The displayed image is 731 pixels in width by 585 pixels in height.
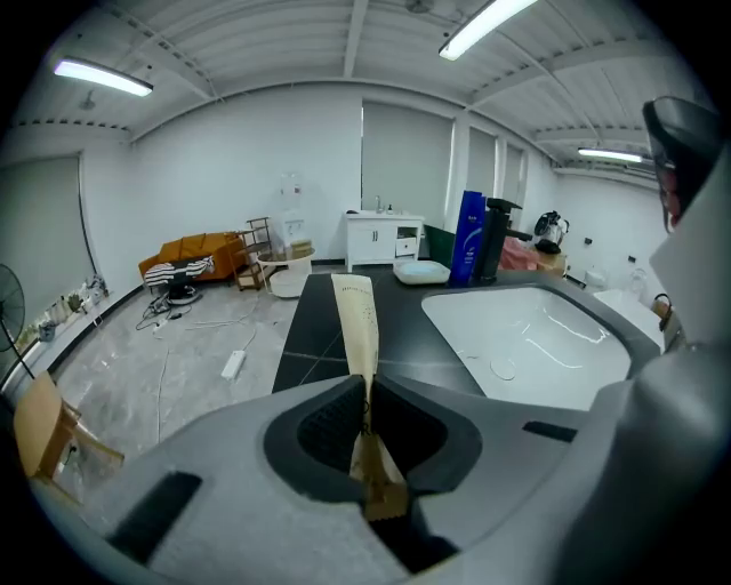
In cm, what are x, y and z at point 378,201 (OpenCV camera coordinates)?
(19.4, -136.8, 246.8)

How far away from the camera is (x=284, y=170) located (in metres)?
2.019

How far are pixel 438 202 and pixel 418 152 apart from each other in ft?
2.978

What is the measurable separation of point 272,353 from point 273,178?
7.651ft

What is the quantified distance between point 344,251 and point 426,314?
2.620 metres

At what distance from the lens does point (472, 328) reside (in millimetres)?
221

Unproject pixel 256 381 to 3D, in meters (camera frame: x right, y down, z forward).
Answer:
(-0.749, 0.622, 0.978)

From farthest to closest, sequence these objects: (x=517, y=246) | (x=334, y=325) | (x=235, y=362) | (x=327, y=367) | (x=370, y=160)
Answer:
(x=370, y=160)
(x=517, y=246)
(x=235, y=362)
(x=334, y=325)
(x=327, y=367)

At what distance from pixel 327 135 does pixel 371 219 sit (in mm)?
1432

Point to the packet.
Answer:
[358,326]

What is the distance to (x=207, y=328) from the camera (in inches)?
51.58

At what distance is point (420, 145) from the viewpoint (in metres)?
2.209

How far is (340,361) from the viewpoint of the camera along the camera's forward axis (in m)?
0.172

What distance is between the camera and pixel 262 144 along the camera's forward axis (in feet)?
5.789

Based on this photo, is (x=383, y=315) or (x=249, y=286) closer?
(x=383, y=315)

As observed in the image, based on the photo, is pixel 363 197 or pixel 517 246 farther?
pixel 363 197

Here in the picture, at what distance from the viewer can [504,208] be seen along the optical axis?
0.291 metres

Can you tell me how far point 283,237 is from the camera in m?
1.988
